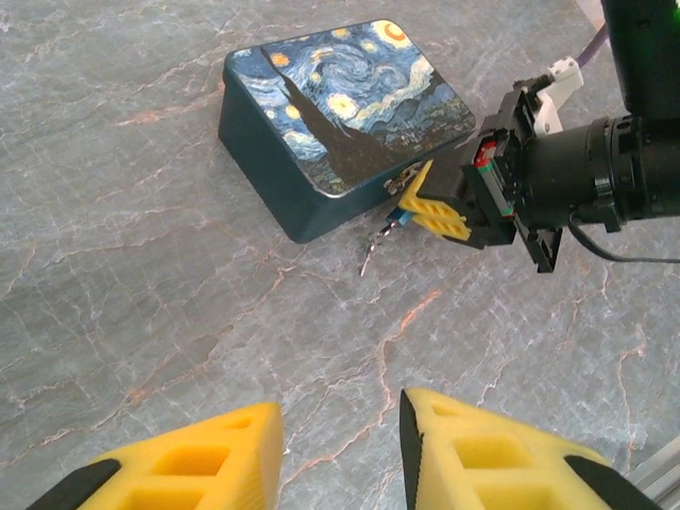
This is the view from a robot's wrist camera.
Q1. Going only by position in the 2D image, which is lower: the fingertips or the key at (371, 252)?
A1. the fingertips

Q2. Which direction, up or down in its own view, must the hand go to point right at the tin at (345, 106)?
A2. up

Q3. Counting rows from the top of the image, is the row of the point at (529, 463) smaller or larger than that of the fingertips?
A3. larger

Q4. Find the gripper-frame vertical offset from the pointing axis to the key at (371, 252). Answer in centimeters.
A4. down by 7.6 cm

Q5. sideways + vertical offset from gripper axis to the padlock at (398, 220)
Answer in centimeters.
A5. right by 4.3 cm, down by 4.1 cm

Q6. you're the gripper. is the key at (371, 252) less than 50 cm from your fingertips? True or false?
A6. true

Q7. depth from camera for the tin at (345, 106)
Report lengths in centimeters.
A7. roughly 30.0 cm

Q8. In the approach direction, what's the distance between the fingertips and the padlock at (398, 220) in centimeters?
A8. roughly 22.5 cm

